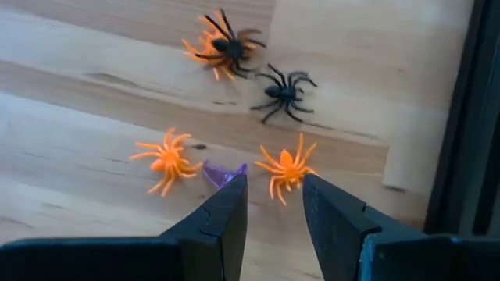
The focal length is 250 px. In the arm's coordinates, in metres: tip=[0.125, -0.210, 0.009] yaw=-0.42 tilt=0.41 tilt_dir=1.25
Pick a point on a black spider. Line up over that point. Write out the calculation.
Black spider: pixel (283, 92)
Where the gripper would land: (277, 178)
Offset right in the picture ≈ 0.002 m
Offset up in the picture ≈ 0.044 m
Picture right, in the arm's axes = (cos(yaw), sin(yaw)) = (cos(-0.42), sin(-0.42)) = (0.913, -0.408)
Picture up, in the arm's axes = (-sin(yaw), cos(yaw)) = (0.408, 0.913)
Move = offset right × picture right + offset up × picture up = 0.002 × (0.913, -0.408) + 0.044 × (0.408, 0.913) = (0.020, 0.039) m
New position = tip + move = (0.125, -0.210) + (0.020, 0.039) = (0.145, -0.171) m
Length of the move = √(0.020² + 0.039²) = 0.044 m
Lined up before the move (within 0.02 m)? 0.044 ≥ 0.02, so no
